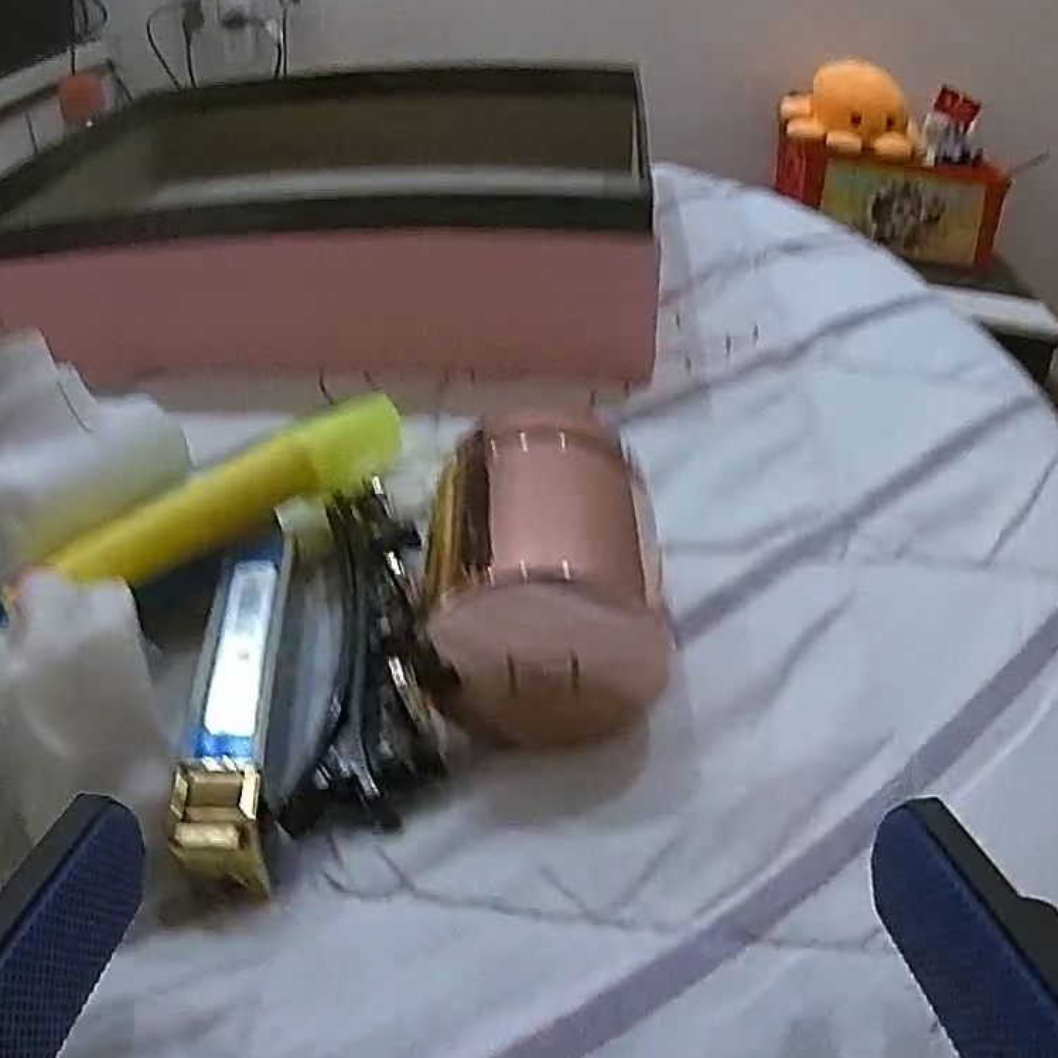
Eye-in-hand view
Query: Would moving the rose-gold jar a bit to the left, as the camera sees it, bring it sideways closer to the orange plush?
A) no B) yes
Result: A
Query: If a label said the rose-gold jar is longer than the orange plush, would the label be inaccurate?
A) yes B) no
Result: A
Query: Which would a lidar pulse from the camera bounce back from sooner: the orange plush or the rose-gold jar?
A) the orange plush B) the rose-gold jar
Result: B
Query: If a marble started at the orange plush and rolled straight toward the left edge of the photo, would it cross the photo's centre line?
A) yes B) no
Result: A
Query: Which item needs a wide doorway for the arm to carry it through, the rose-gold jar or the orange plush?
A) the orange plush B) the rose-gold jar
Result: A
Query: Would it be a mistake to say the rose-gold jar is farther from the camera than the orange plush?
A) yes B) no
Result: A
